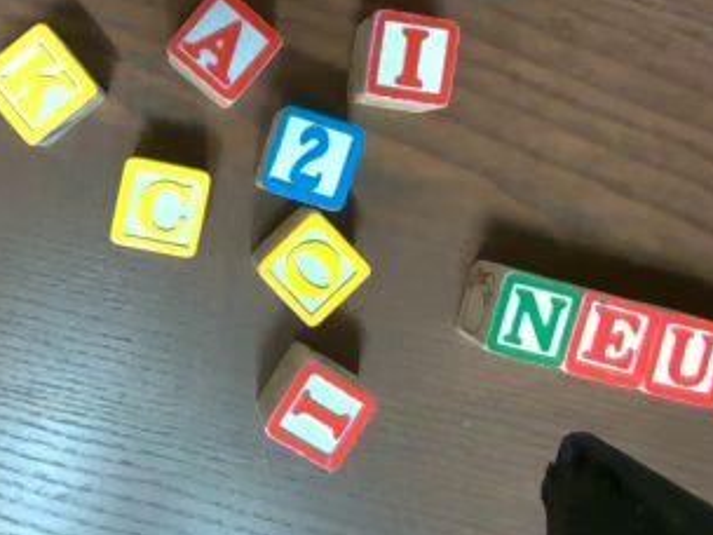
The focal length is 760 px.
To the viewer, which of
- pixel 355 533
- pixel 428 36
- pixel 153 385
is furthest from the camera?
pixel 355 533

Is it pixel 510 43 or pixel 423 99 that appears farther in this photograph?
pixel 510 43

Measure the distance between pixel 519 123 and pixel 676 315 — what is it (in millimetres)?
89

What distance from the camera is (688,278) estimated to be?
1.089ft

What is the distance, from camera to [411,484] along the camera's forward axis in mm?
317

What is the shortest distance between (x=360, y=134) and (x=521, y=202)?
0.082 m

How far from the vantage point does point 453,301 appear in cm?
31.1

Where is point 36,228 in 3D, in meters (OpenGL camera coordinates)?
(-0.119, 0.014, -0.269)

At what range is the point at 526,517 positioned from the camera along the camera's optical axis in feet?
1.085

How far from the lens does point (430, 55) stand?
264 mm

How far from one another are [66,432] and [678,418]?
0.245 m

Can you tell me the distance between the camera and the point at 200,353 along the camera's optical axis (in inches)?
11.43

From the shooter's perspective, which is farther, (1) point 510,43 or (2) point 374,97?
(1) point 510,43

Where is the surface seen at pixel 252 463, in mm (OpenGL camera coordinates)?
(-42, -76, -301)

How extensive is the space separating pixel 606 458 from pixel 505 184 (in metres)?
0.226

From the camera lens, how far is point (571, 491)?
0.312ft

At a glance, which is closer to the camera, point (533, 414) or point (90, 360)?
point (90, 360)

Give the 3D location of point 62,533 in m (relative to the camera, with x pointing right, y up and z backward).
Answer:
(-0.114, -0.104, -0.288)

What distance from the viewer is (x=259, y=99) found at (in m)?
0.282

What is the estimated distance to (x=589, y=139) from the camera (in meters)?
0.315

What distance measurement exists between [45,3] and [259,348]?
153mm

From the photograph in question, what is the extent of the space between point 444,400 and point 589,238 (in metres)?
0.086

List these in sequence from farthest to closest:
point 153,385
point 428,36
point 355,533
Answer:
1. point 355,533
2. point 153,385
3. point 428,36
